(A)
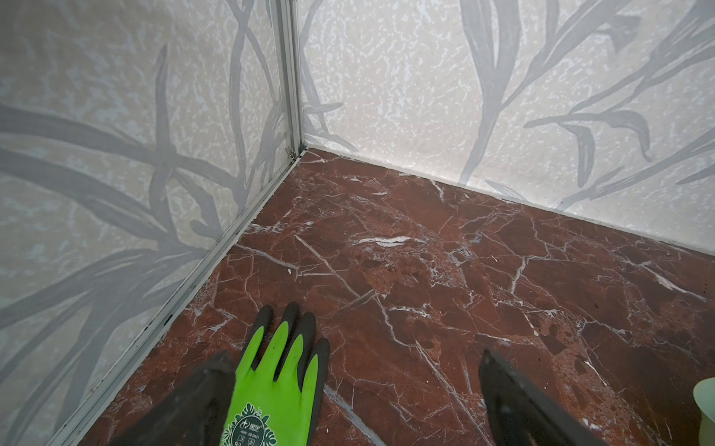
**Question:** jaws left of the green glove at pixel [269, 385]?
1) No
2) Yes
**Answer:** 1) No

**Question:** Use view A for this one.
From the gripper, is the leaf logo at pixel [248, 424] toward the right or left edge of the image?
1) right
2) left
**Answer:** 2) left

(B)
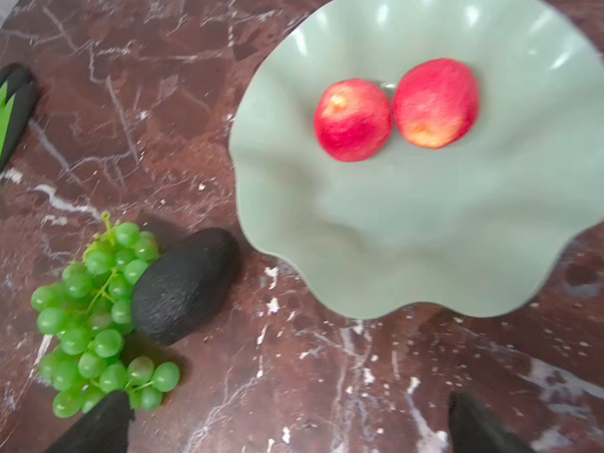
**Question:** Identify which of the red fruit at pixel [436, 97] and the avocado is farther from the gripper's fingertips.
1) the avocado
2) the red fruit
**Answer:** 2) the red fruit

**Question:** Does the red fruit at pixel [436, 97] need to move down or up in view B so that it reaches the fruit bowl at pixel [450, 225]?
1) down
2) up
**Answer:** 1) down

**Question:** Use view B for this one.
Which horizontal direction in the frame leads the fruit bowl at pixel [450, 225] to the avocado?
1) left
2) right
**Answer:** 1) left

